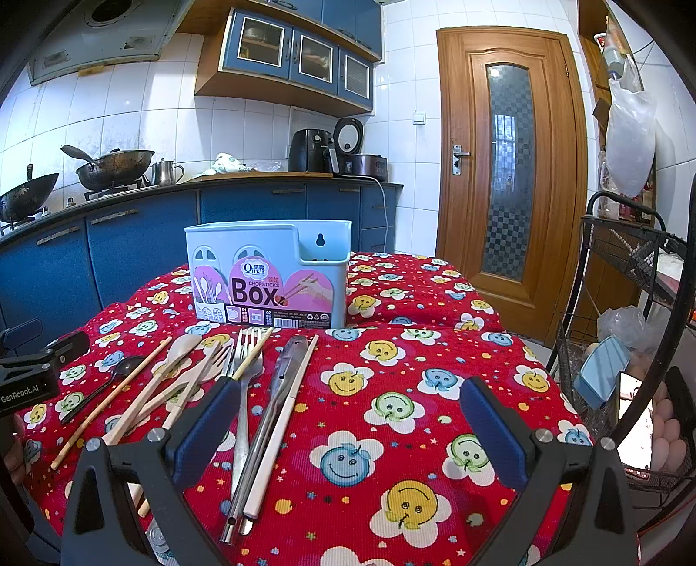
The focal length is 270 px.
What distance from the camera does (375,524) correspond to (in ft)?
0.30

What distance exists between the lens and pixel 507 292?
1.33 meters

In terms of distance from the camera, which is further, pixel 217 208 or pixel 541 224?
pixel 541 224

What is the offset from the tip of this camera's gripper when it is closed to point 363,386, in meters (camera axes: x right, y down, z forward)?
(0.009, 0.025, 0.059)

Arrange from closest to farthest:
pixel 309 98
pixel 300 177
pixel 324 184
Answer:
1. pixel 300 177
2. pixel 324 184
3. pixel 309 98

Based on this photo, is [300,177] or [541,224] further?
[541,224]

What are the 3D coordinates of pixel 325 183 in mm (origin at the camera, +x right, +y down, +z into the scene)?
(-103, -524, 1094)

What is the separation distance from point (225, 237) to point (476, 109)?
1545 millimetres

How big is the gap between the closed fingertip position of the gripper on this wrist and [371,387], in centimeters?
6.6

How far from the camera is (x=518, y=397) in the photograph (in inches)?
6.57

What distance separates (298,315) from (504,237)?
138.4cm

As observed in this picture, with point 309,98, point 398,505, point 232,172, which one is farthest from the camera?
point 309,98

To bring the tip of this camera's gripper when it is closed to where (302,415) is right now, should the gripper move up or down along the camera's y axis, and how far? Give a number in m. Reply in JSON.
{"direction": "down", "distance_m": 0.037}

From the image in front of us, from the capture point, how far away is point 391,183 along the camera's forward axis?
4.823ft

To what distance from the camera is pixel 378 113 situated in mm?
1453

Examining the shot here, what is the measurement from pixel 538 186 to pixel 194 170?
5.747 feet

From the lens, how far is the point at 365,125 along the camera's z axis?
1.54 meters

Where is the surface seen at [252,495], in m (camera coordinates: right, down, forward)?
(-0.047, 0.095, 0.100)

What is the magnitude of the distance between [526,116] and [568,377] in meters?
1.43

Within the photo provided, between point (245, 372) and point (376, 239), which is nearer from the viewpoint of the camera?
point (245, 372)

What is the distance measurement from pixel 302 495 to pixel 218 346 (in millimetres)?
161

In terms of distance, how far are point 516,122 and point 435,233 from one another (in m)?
0.86

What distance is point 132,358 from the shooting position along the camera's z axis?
0.19 metres

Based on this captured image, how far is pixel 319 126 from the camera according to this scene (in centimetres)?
151.2

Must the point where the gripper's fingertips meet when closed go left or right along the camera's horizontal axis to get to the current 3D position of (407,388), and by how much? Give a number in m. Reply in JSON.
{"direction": "right", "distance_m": 0.042}

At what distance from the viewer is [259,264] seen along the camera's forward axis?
0.26 m

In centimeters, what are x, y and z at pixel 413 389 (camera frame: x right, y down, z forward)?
(4.8, 6.4, 18.5)
